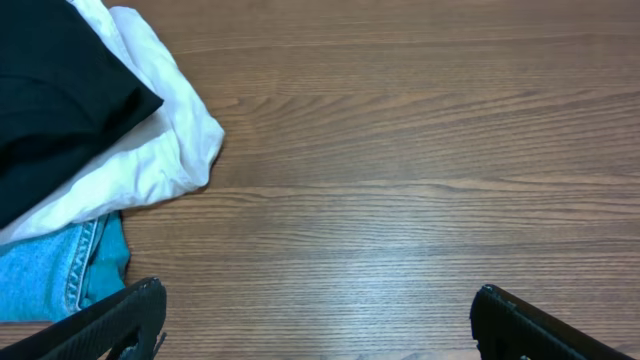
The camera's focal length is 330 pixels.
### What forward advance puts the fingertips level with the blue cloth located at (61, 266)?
That'd be 142 mm.

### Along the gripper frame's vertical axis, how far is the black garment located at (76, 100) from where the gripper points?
I'd say 19 mm up.

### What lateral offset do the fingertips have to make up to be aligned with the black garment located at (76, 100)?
About 188 mm left, I think.

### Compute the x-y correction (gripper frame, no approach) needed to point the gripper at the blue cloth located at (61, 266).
The alignment correction needed for the blue cloth located at (61, 266) in the end effector's frame is 221 mm left and 114 mm down.

